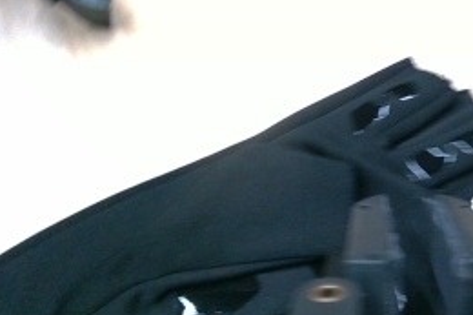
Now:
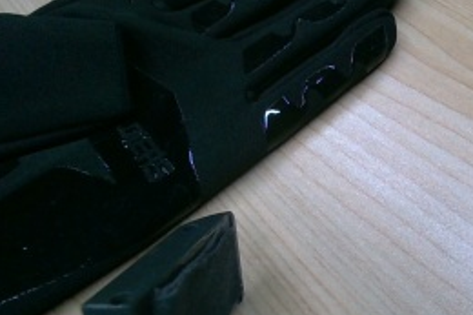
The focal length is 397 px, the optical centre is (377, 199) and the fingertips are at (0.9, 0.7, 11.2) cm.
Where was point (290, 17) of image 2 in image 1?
out of view
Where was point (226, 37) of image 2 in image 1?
[437, 188]
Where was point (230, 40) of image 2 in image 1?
[441, 194]
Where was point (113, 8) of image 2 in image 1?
[340, 142]
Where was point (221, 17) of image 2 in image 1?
[435, 165]
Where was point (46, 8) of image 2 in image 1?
[272, 131]
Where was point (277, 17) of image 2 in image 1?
out of view
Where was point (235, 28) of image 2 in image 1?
[446, 180]
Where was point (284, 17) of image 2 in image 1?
out of view
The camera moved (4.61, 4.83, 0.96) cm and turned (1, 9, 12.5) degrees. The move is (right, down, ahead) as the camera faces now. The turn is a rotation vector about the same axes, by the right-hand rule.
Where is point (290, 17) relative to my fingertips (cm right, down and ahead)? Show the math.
In image 1: out of view, so can't triangulate
Depth by eye ≈ 13.0 cm
Right of the camera = (x − centre x) × depth / focal length = (290 − 377) × 13.0 / 397 = -2.8 cm
Down from the camera = (y − centre y) × depth / focal length = (17 − 199) × 13.0 / 397 = -6.0 cm
Offset = (right, down, depth) − fingertips = (-2.8, -6.0, 13.0) − (0.9, 0.7, 11.2) = (-3.7, -6.7, 1.8) cm
Between the fingers? no
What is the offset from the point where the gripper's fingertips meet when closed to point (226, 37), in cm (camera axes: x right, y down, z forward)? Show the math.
In image 1: (437, 188)
Lens distortion: small
Corrected for the turn = (437, 188) rotated by (-1, -9, -12.5) degrees = (372, 189)
Shift in y = 189 − 37 = 152 px
Pixels from centre = 189 − 199 = -10 px
Depth = (focal length × move down − pixels from centre × move ahead) / shift = (397 × 4.83 − (-10) × 0.96) / 152 = (1917.51 − (-9.6)) / 152 = 1927.11 / 152 = 12.7 cm
Right of the camera = (x − centre x) × depth / focal length = (226 − 377) × 12.7 / 397 = -4.8 cm
Down from the camera = (y − centre y) × depth / focal length = (37 − 199) × 12.7 / 397 = -5.2 cm
Offset = (right, down, depth) − fingertips = (-4.8, -5.2, 12.7) − (0.9, 0.7, 11.2) = (-5.7, -5.9, 1.5) cm
Between the fingers? no
